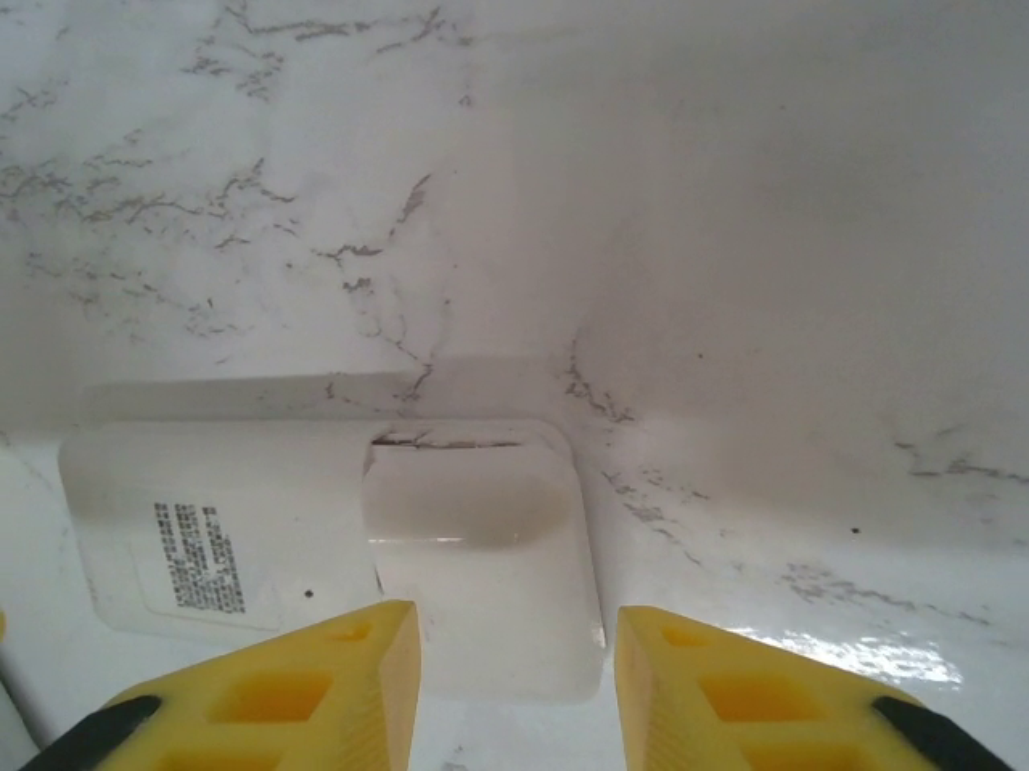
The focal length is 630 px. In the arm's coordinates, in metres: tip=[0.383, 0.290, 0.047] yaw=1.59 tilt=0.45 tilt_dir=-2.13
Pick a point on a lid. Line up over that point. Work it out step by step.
Lid: at (475, 546)
Where the gripper would land: (567, 566)
Gap right in the picture ≈ -0.016 m
Gap up in the picture ≈ 0.003 m
Picture right, in the arm's axes = (cos(yaw), sin(yaw)) = (cos(1.59), sin(1.59)) = (-0.019, 1.000)
Picture up, in the arm's axes = (-sin(yaw), cos(yaw)) = (-1.000, -0.019)
Move = gap right × picture right + gap up × picture up = -0.016 × (-0.019, 1.000) + 0.003 × (-1.000, -0.019) = (-0.003, -0.016) m
Target = tip + move = (0.383, 0.290) + (-0.003, -0.016) = (0.380, 0.274) m
Distance to move = √((-0.003)² + (-0.016)²) = 0.016 m
Lined up before the move (within 0.02 m)? 0.016 < 0.02, so yes
